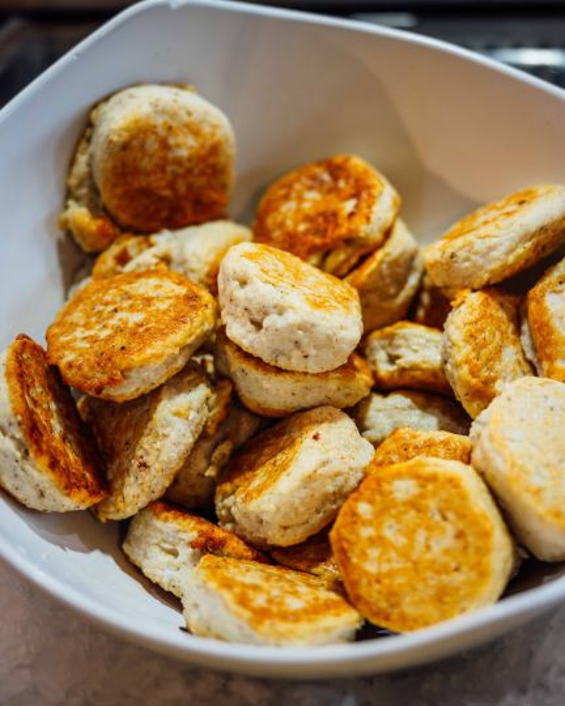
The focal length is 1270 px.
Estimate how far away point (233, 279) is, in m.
0.41
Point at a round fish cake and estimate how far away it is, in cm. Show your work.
Location: (421, 544)
Edges: (338, 564), (504, 526)
Span in the image = sqrt((504 - 338)^2 + (564 - 526)^2) = 170 px
Physical span: about 5.0 cm
Distance from the camera = focal length * physical span / span in the image = 1270 * 5.0 / 170 = 37.4 cm
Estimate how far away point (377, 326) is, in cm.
47.5
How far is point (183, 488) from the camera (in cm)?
43.7
